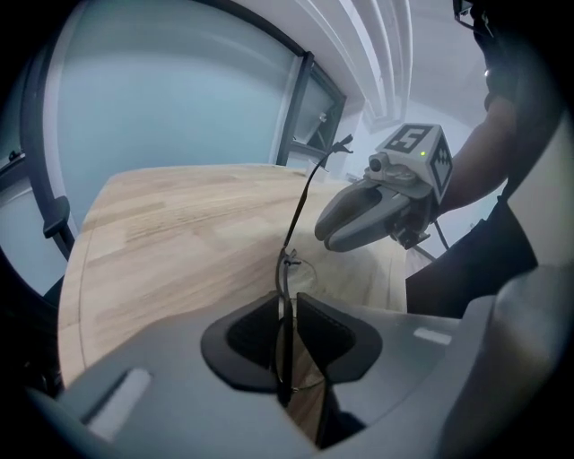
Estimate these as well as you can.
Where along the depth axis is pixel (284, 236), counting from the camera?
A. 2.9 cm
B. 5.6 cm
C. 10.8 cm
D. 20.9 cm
D.
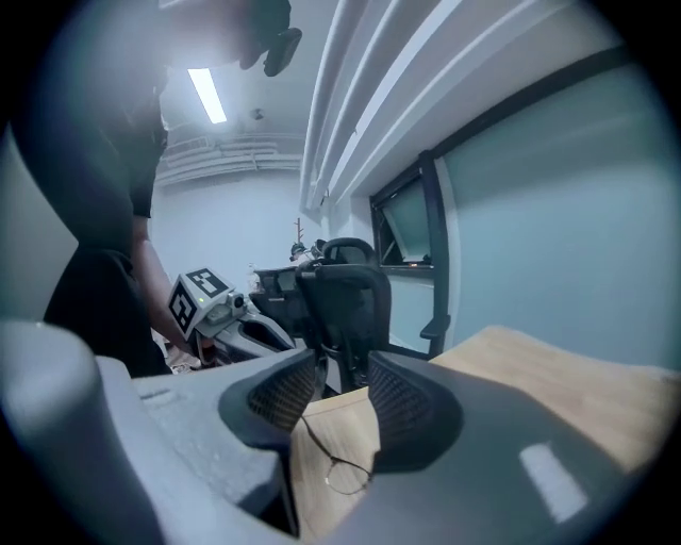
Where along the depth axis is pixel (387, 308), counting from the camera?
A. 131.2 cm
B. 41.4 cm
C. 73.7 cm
B.
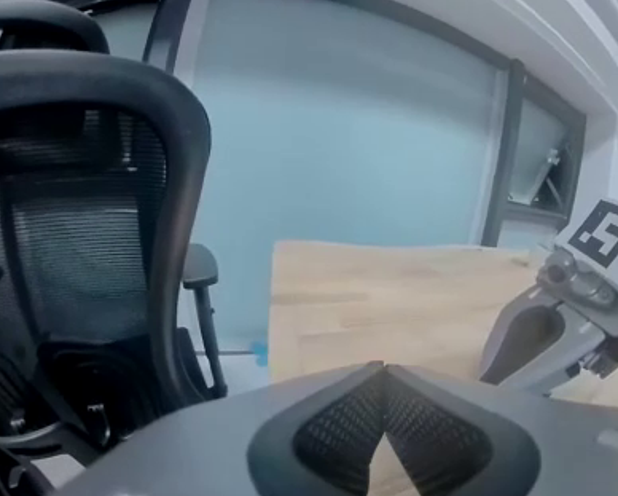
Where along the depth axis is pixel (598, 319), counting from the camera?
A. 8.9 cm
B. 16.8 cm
A.
